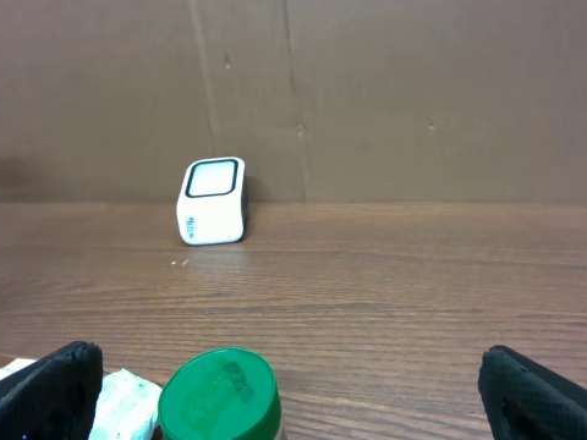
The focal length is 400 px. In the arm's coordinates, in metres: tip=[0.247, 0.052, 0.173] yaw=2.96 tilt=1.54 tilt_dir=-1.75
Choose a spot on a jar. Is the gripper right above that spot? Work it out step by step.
Jar: at (218, 405)
Where the gripper would land: below the image
Error right in the image ≈ -0.052 m
Error up in the image ≈ 0.077 m
Image right, in the arm's axes = (cos(yaw), sin(yaw)) = (cos(2.96), sin(2.96)) = (-0.984, 0.181)
Image up, in the arm's axes = (-sin(yaw), cos(yaw)) = (-0.181, -0.984)
Move = error right · image right + error up · image up = -0.052 · (-0.984, 0.181) + 0.077 · (-0.181, -0.984) = (0.037, -0.085) m
Target = tip + move = (0.247, 0.052) + (0.037, -0.085) = (0.284, -0.033) m
Distance to move = √(0.037² + (-0.085)²) = 0.093 m
Lined up (within 0.02 m)? 0.093 ≥ 0.02, so no
